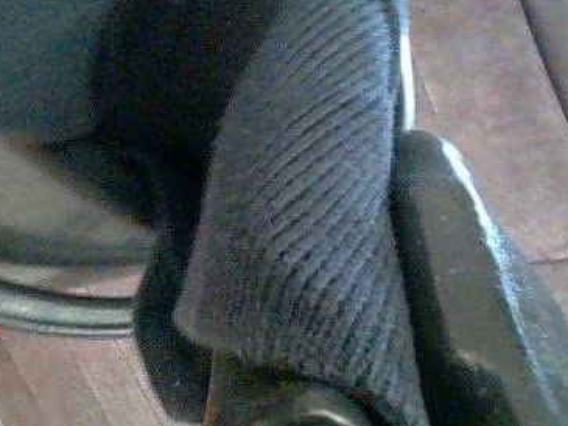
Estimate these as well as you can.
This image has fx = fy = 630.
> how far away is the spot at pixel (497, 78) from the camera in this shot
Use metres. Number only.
0.89
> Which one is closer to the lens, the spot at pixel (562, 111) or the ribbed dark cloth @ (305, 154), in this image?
ribbed dark cloth @ (305, 154)
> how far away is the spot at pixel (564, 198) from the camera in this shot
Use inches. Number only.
36
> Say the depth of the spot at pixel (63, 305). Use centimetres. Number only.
19
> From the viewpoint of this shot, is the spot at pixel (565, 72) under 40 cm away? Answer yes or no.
no
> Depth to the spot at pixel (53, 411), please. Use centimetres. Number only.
64
